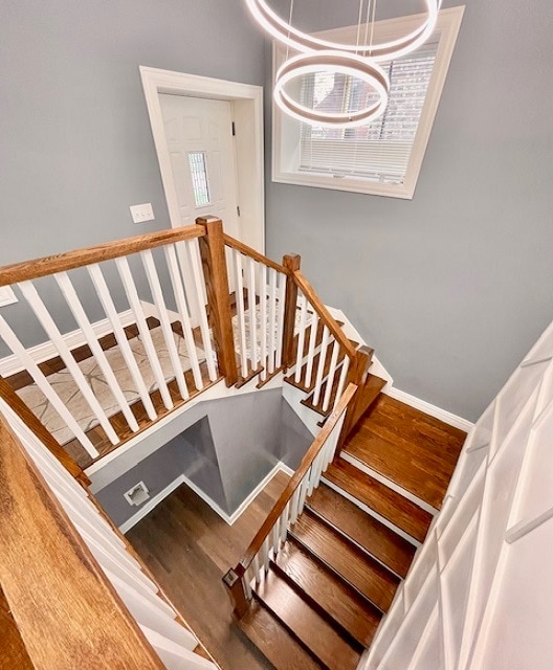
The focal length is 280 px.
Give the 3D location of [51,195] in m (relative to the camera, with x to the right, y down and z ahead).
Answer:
(-1.37, -0.85, 1.69)

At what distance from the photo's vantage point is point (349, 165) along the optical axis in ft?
7.75

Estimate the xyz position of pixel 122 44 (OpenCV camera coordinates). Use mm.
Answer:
(-921, -1733, 1653)

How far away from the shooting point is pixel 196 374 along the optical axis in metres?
1.61

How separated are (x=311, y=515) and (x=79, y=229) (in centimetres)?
259

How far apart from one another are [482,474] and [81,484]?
1.72 metres

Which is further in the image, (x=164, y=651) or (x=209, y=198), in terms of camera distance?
(x=209, y=198)

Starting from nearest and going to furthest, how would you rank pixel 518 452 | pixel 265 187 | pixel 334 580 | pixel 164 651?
pixel 164 651
pixel 518 452
pixel 334 580
pixel 265 187

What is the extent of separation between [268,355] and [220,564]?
1933 mm

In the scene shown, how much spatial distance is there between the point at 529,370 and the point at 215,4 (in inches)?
119

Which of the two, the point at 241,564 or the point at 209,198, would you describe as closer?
the point at 241,564

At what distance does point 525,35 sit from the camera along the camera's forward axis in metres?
1.46

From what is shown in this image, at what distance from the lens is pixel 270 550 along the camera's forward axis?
1.89 metres

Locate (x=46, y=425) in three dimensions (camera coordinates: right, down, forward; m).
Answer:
(-1.20, 0.47, 1.45)

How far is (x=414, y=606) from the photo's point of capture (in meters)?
1.06

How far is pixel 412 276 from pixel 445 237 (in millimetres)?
370

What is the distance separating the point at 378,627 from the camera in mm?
1584

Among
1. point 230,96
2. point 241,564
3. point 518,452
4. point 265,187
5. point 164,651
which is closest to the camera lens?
point 164,651

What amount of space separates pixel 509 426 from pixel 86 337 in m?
1.78

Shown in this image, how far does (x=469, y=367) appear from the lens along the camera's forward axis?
7.37ft

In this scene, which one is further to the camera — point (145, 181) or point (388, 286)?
point (388, 286)

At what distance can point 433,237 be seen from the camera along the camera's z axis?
6.79 feet

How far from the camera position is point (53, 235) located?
1.76m
